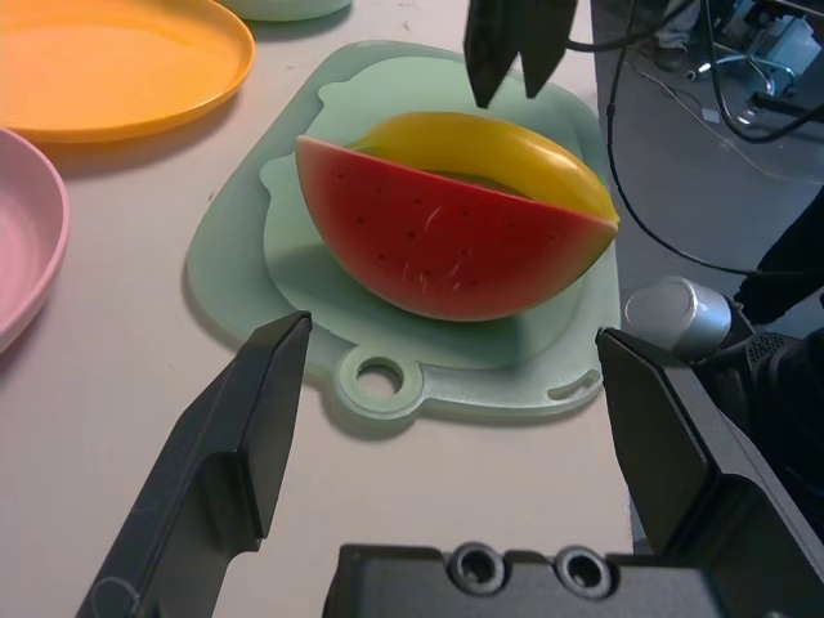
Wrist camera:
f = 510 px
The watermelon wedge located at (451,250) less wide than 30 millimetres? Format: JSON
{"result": false}

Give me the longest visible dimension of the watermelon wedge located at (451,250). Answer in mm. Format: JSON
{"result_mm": 106}

